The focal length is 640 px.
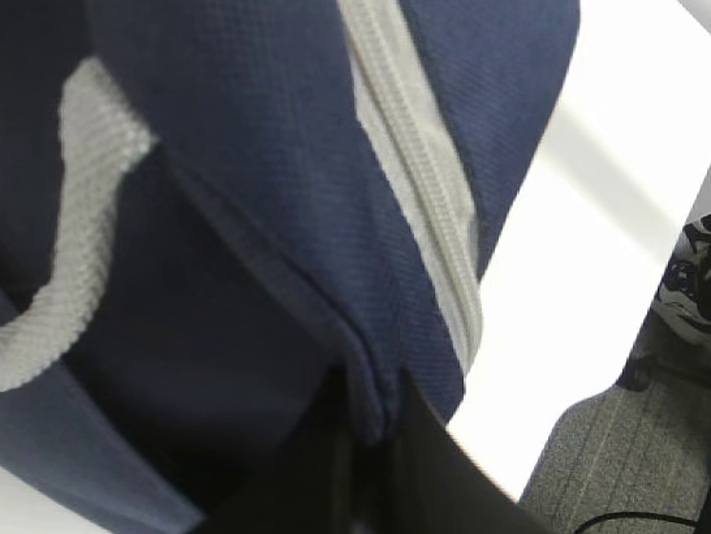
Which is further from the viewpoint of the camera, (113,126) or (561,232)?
(561,232)

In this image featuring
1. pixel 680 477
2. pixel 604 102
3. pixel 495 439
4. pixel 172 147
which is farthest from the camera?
pixel 680 477

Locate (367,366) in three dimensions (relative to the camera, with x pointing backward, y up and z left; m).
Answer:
(-0.106, -0.017, -0.002)

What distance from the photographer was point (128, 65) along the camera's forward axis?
3.96 inches

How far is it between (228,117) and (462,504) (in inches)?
2.58

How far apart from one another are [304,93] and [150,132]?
25 mm

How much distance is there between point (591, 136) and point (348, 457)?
44.3 centimetres

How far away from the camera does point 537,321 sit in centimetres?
39.1

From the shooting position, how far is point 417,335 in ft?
0.40

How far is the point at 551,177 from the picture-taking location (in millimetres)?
442

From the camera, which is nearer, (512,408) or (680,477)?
(512,408)

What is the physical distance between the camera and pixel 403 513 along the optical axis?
0.08 metres

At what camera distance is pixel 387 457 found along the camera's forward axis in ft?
0.31

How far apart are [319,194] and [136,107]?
0.105 feet

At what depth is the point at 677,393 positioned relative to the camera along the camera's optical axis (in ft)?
4.86

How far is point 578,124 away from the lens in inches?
18.71

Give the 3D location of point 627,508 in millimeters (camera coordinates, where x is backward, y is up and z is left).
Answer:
(-1312, -491, -551)

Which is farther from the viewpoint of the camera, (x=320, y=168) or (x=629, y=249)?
(x=629, y=249)

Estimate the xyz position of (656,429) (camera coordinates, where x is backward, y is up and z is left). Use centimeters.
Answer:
(-141.7, -35.6, -66.2)

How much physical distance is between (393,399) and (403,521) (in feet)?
0.09

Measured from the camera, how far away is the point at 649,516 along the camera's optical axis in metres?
1.32

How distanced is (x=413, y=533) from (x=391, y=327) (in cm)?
4.8

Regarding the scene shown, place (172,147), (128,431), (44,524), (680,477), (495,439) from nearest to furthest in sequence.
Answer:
(172,147)
(128,431)
(44,524)
(495,439)
(680,477)
